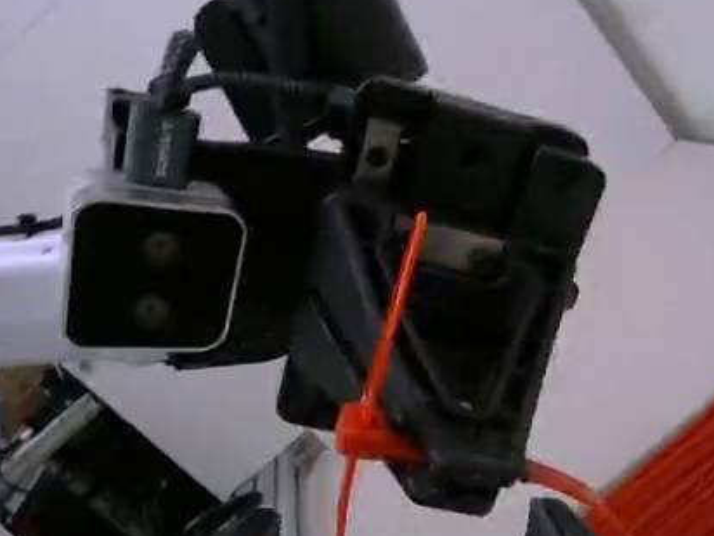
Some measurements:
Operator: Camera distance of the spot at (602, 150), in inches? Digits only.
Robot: 33.9
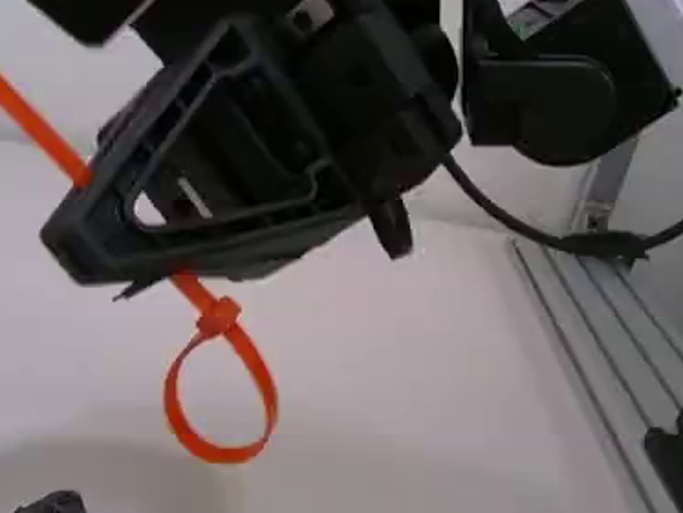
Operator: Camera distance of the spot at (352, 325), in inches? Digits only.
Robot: 25.0
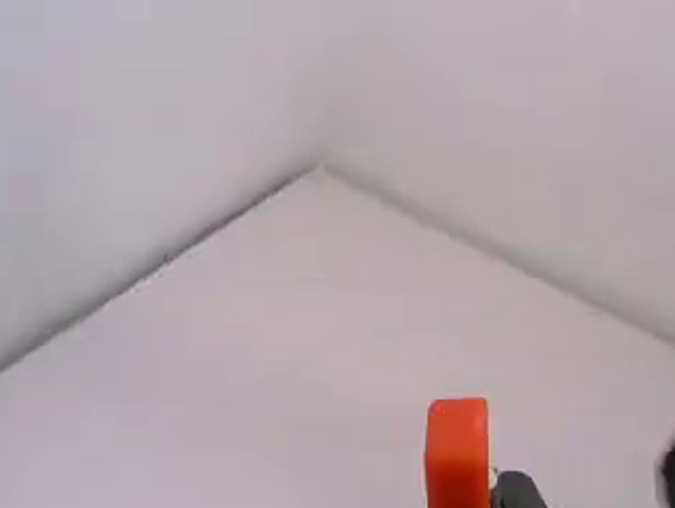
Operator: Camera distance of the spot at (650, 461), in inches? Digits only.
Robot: 30.1
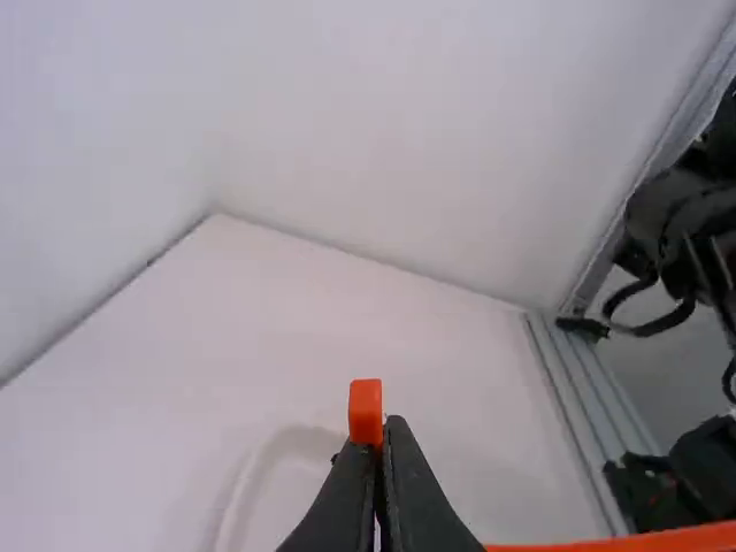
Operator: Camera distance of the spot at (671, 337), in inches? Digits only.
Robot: 36.7
